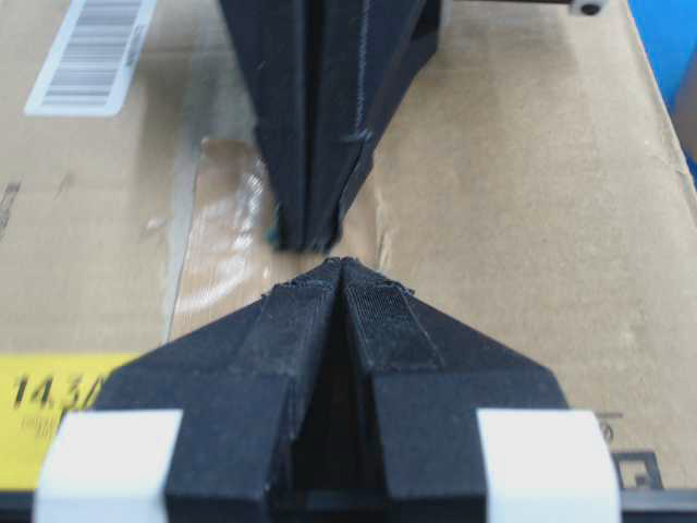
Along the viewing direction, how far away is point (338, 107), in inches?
Around 4.9 in.
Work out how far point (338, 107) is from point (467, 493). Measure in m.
Around 0.081 m.
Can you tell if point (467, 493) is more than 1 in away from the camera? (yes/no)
Yes.
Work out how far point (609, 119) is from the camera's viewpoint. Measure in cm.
Around 16.0 cm.
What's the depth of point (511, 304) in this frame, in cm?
Around 13.5 cm.
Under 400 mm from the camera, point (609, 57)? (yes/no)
Yes.
